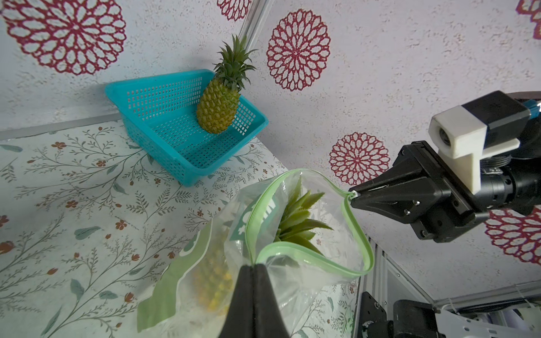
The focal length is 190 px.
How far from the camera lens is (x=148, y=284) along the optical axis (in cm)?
30.0

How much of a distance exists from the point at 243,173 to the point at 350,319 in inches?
16.63

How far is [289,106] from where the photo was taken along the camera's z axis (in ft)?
2.203

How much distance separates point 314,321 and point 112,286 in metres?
0.379

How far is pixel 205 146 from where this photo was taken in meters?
0.560

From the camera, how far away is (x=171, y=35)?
18.14 inches

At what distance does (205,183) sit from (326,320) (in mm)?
397

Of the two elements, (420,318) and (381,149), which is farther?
(381,149)

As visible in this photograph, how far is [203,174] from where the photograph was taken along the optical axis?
365 mm

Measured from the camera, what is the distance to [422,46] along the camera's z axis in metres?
0.437

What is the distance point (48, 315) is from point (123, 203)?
0.162 meters

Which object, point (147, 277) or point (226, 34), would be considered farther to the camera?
point (226, 34)

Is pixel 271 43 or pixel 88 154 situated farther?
pixel 271 43

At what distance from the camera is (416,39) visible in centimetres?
43.9

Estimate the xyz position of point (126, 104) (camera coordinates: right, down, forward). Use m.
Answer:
(-0.293, -0.132, 0.424)

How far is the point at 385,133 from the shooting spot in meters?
0.541

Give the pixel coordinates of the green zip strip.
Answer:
(310, 257)

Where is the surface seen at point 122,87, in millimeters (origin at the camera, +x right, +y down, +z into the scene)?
(-281, -158, 397)
